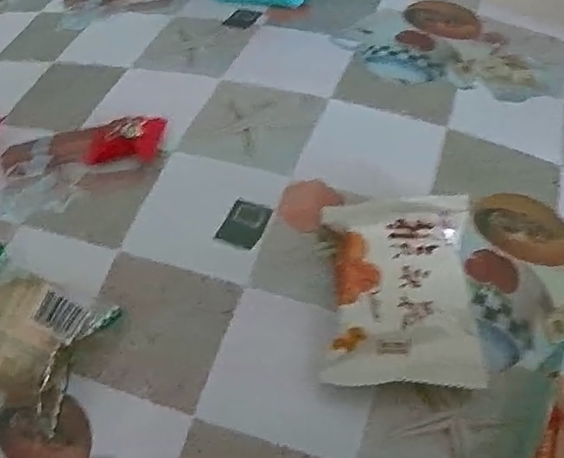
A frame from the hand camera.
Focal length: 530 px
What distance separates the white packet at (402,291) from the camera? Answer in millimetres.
About 208mm.
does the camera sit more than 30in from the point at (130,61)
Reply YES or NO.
NO.
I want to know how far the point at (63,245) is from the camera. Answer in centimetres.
About 25.6cm.
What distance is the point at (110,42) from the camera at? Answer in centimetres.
About 35.0cm.
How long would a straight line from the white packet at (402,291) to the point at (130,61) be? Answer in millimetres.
About 239mm.
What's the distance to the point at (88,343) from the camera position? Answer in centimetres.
About 22.5cm.
